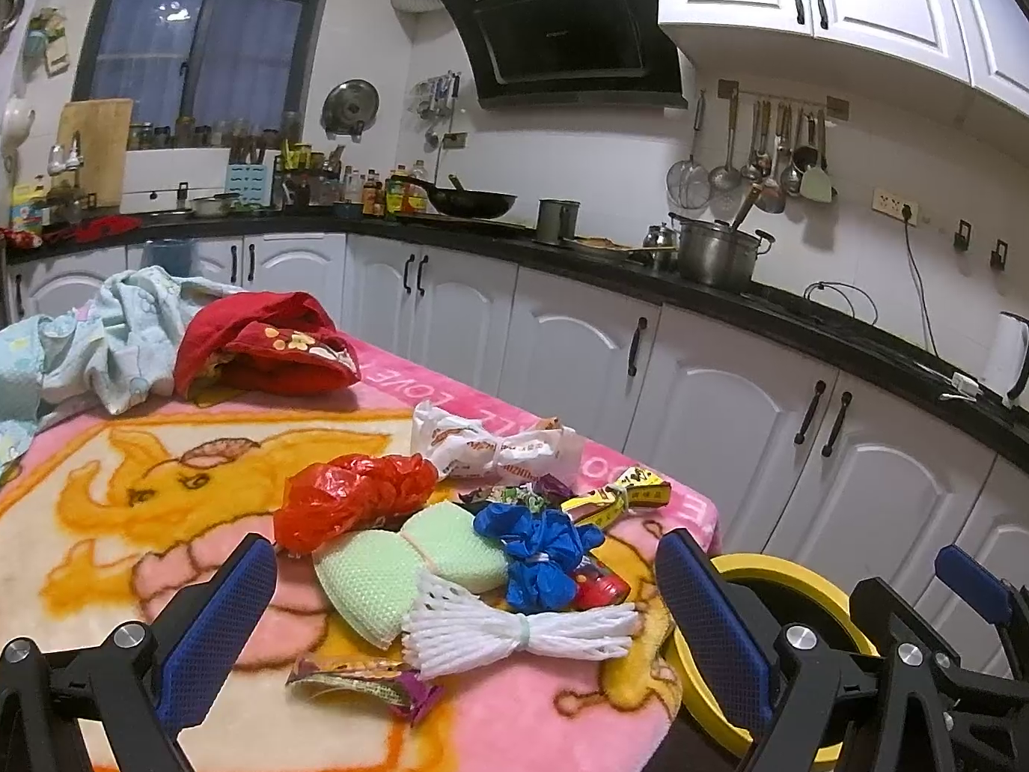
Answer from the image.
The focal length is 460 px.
[request] Find the true width of the red plastic bag.
[reply] Somewhere near 48 mm.
[request] Please tell me the depth of the red plastic bag as seen from the camera.
[reply] Around 282 mm.
[request] Okay, the white paper wrapper near (458, 447) versus the red cloth near (254, 342): which one's closer to the camera?
[reply] The white paper wrapper sits closer.
